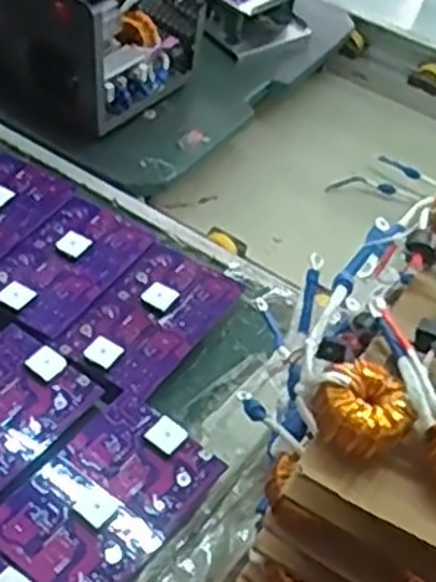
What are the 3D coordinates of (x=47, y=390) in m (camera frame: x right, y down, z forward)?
(-0.166, 0.096, 0.796)

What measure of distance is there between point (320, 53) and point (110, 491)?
0.866 m

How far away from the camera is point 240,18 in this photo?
4.239ft

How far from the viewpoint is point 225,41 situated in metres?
1.285

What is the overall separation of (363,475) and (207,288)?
0.405 m

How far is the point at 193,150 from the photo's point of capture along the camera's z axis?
1.133 metres

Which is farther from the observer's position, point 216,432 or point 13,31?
point 13,31

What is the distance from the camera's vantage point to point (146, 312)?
87.9 cm

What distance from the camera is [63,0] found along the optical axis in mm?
993

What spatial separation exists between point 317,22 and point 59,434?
2.836 feet

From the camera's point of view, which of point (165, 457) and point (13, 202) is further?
point (13, 202)

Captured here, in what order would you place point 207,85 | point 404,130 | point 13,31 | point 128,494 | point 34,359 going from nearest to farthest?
point 128,494 → point 34,359 → point 13,31 → point 207,85 → point 404,130

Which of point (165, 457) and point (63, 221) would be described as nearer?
point (165, 457)

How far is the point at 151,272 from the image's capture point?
3.036 ft

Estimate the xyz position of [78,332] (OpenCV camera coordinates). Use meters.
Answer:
(-0.145, 0.044, 0.859)

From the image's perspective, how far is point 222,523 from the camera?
2.480 feet

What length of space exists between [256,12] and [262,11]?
0.011 meters

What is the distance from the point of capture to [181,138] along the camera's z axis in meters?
1.138

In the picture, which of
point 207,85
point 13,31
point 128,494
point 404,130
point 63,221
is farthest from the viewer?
point 404,130

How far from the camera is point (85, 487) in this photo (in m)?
0.725

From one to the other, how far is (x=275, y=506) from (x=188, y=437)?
0.197 m

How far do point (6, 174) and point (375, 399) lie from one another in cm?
62.9

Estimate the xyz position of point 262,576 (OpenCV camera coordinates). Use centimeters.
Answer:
(3.5, 22.8, 65.6)
